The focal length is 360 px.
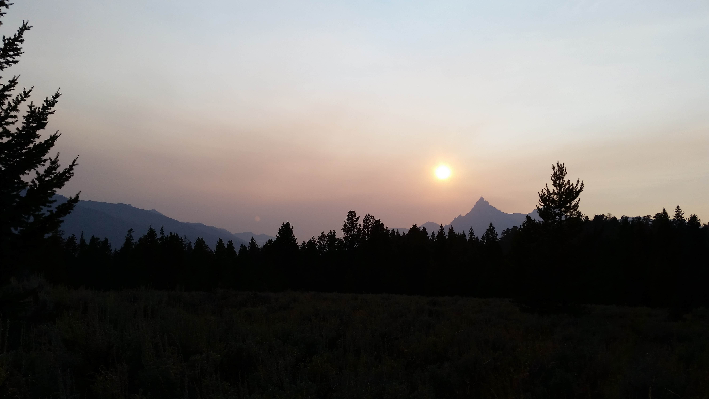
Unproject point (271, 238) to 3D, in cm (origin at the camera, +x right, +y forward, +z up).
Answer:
(-1568, 6750, -731)

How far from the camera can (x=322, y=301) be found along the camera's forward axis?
16062 millimetres

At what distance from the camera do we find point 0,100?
7.87 metres

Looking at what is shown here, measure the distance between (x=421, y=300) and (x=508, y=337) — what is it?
12043 millimetres

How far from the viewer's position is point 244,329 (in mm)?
7832

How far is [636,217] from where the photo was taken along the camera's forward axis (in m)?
60.8

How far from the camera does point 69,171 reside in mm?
8422

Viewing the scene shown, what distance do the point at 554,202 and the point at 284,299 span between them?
14.0 metres

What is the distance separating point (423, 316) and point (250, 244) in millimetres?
64366

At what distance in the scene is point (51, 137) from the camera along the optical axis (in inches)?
324

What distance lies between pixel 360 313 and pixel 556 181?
41.9 feet

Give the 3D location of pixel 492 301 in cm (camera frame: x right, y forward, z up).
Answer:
(831, 2161, -614)

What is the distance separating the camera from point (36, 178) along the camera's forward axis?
8031 millimetres

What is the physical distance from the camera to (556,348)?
6.96m

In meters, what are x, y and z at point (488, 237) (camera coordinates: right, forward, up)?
(23.80, 63.81, -6.79)

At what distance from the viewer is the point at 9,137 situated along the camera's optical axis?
790 cm
